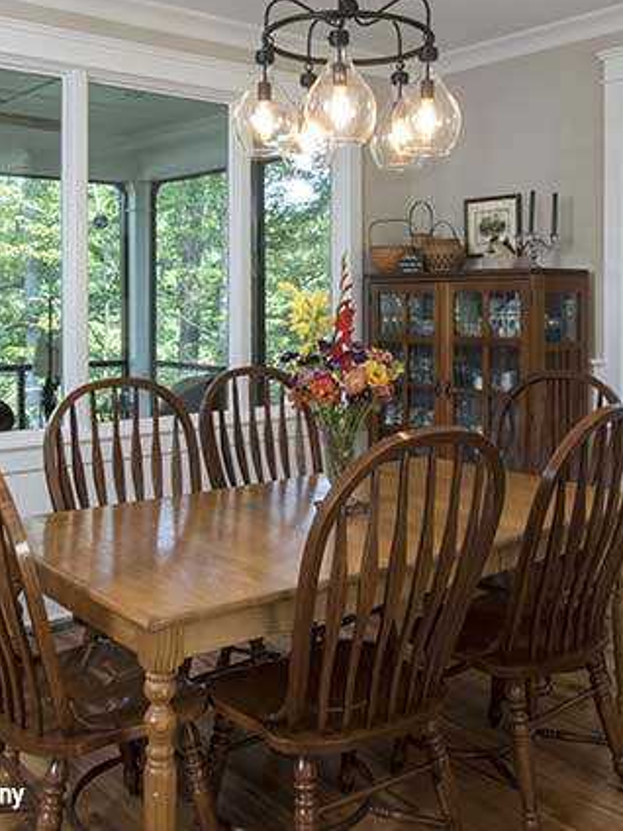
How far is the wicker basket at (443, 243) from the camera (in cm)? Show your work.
Endpoints: (439, 220), (439, 272)
True size ≈ 26.1 cm
Size in the image = 272 - 220 = 52 px
Focal length ≈ 930 px
Distance = focal length × true size / size in the image = 930 × 26.1 / 52 = 466.8 cm
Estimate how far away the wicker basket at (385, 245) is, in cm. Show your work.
Endpoints: (387, 218), (387, 274)
True size ≈ 28.8 cm
Size in the image = 274 - 218 = 56 px
Distance = focal length × true size / size in the image = 930 × 28.8 / 56 = 478.3 cm
